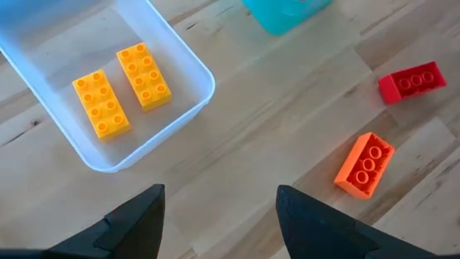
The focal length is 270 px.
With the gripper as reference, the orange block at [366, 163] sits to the right.
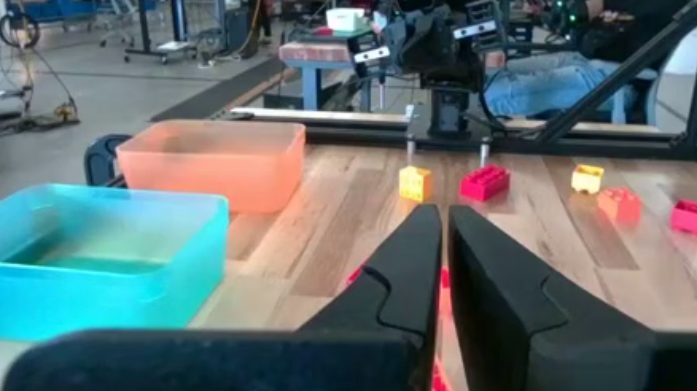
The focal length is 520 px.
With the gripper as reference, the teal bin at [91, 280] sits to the left.
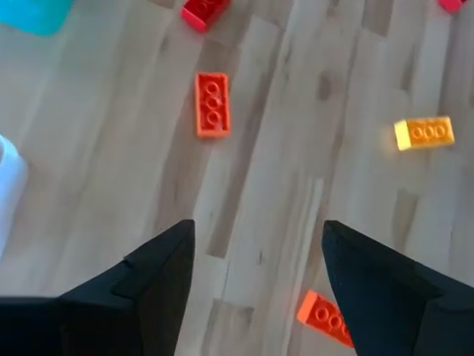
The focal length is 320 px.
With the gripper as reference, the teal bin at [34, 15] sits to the left.
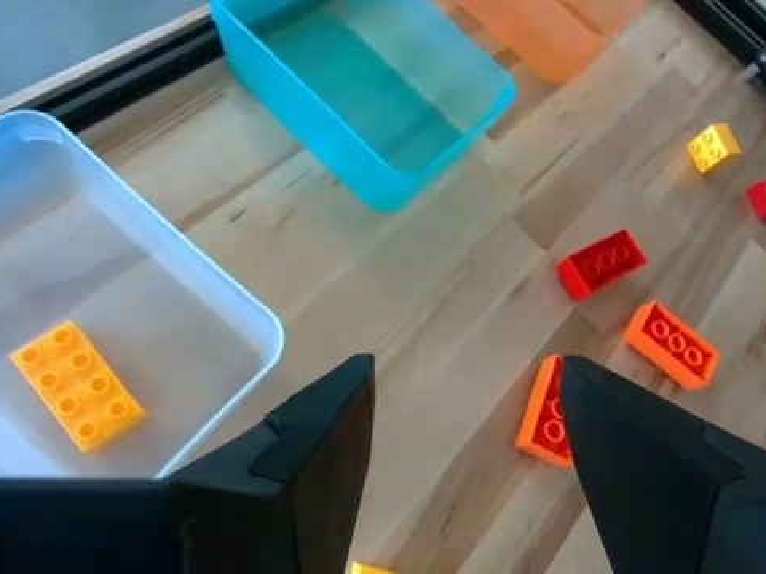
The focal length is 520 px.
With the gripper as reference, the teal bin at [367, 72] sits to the left.
